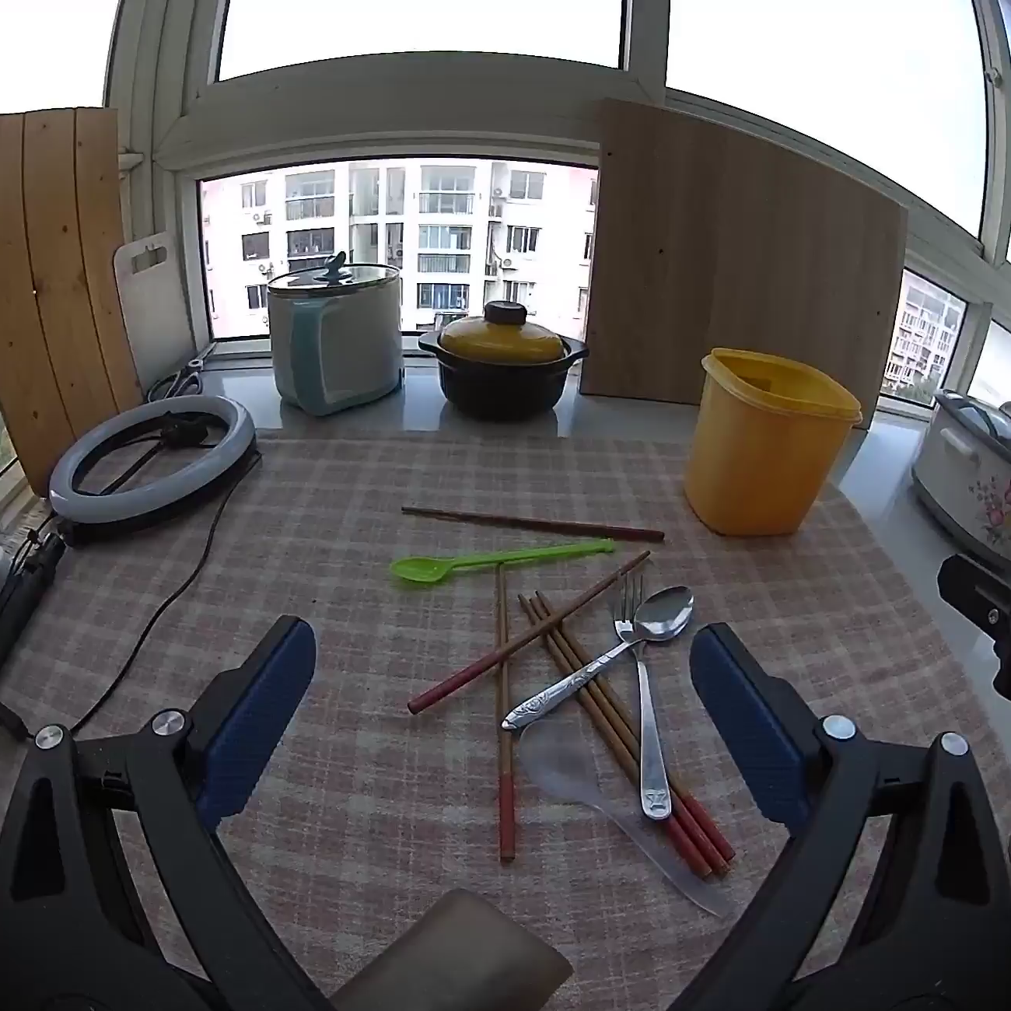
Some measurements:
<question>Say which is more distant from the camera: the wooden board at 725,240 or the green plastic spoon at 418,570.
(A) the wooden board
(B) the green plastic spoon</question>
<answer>(A)</answer>
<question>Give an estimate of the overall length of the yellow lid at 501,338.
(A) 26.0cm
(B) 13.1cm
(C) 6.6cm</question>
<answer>(B)</answer>
